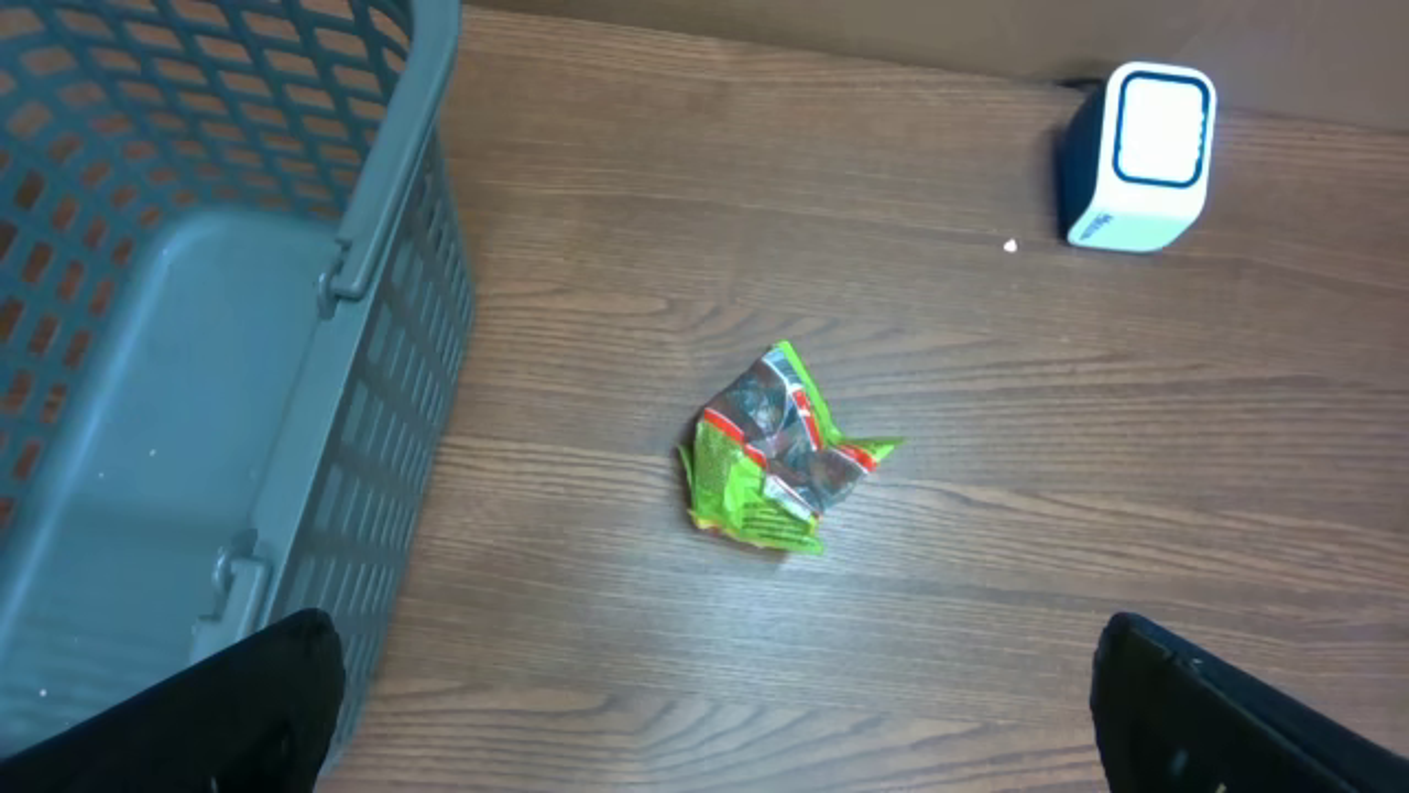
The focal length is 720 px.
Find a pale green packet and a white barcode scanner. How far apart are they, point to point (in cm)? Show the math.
Pale green packet: pixel (776, 463), depth ~ 48.3 cm
White barcode scanner: pixel (1137, 144), depth ~ 54.5 cm
Offset in the image plane ~ 37.1 cm
Depth offset = 54.5 - 48.3 = 6.2 cm
Distance = sqrt(offset in the image plane**2 + depth offset**2) = sqrt(37.1**2 + 6.2**2) = 37.6 cm
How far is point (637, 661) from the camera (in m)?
0.48
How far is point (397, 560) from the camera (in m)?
0.44
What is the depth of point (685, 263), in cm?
56.4
